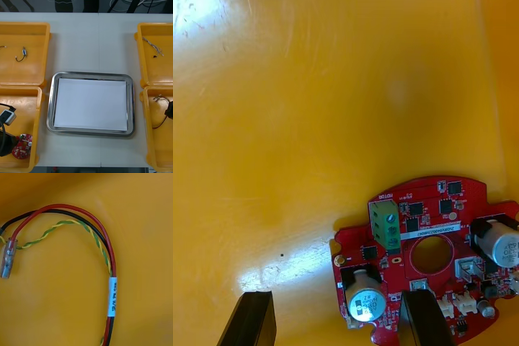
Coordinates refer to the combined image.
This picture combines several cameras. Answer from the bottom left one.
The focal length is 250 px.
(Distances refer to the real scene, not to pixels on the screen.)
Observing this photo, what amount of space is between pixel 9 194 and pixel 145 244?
7.3 centimetres

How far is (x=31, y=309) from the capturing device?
0.150m

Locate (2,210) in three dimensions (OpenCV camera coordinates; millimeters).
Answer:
(-43, -25, 138)

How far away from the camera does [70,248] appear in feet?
0.467

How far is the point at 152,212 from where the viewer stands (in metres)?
0.137

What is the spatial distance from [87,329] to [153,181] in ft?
0.298

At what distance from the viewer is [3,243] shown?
0.471ft

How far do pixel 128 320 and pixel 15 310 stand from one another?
6.8 centimetres

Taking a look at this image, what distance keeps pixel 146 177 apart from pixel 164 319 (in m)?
0.080

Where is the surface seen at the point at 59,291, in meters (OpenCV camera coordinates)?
(-0.016, 0.019, 0.147)

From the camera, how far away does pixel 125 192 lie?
136 mm

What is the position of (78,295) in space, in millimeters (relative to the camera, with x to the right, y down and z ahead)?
(-5, 21, 147)

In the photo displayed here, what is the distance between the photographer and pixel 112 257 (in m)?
0.140

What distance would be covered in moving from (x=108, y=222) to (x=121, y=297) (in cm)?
4.3

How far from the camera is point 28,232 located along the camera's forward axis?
0.142 m

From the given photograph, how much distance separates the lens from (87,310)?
149 mm

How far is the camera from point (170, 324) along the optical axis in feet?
0.486
